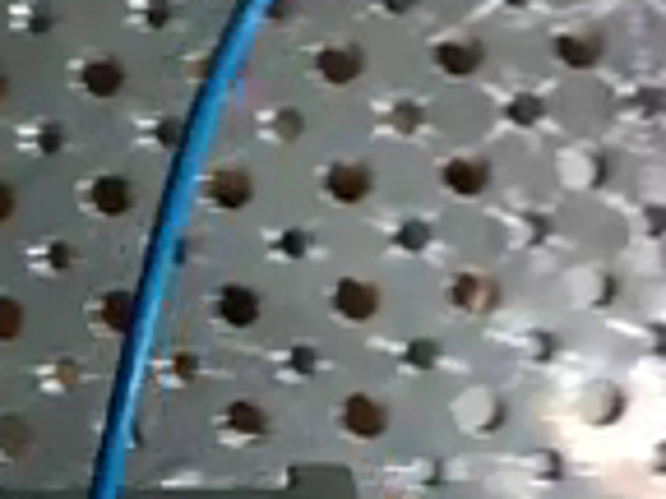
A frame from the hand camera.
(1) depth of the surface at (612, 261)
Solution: 24 centimeters
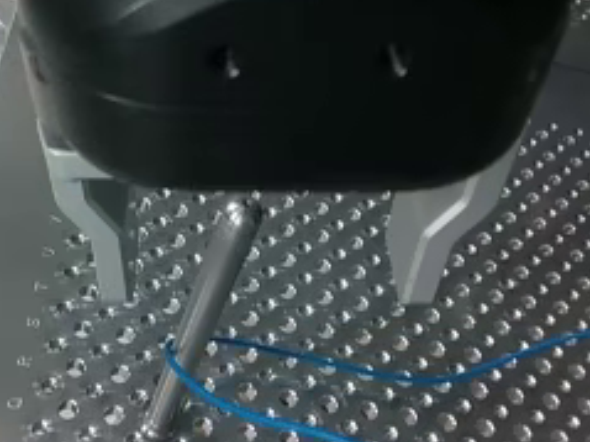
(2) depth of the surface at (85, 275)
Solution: 36 centimeters
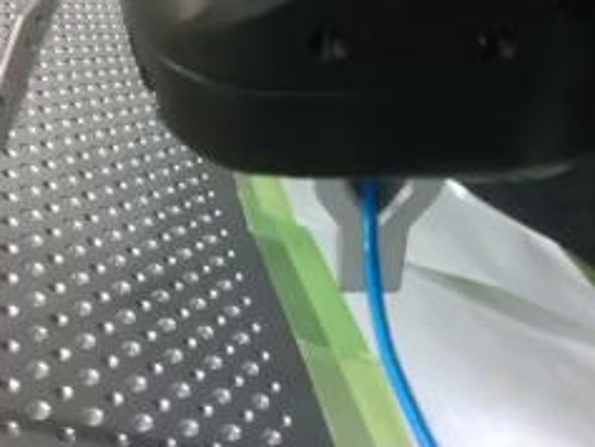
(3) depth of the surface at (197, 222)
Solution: 44 centimeters
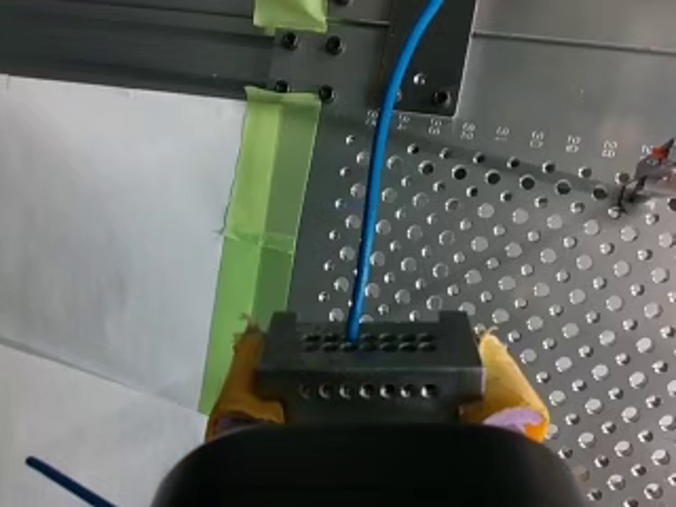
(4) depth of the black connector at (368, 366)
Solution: 12 centimeters
